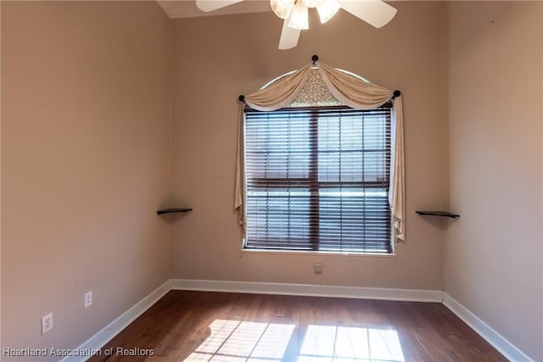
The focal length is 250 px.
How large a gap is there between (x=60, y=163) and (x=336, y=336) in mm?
2389

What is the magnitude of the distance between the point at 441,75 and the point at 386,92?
602 mm

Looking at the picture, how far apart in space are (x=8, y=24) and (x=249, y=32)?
6.91 ft

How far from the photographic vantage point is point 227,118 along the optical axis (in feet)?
9.64

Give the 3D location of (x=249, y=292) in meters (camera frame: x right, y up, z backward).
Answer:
(-0.26, -1.27, -2.89)

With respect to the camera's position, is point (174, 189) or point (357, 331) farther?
point (174, 189)

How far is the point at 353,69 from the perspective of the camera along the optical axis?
2.77m

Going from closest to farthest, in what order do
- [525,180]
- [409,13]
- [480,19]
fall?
[525,180] → [480,19] → [409,13]

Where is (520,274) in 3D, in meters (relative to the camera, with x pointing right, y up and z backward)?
(1.72, -0.64, -1.75)

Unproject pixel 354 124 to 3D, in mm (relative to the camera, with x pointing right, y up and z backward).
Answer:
(923, 634, -2830)

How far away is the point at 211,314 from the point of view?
2420 millimetres

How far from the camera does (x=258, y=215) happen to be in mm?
2992

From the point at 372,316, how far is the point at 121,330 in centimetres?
224

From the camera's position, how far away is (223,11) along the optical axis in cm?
290

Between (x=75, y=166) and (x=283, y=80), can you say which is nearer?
(x=75, y=166)

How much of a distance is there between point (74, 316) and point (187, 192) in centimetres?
152

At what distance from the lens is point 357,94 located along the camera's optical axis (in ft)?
8.87

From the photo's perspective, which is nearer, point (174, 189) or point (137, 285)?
point (137, 285)

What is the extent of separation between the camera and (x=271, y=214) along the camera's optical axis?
9.77 ft

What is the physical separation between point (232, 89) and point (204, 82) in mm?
348

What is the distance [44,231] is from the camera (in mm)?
1554

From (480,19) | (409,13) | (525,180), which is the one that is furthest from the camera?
(409,13)

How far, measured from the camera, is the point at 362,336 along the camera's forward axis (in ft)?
6.78
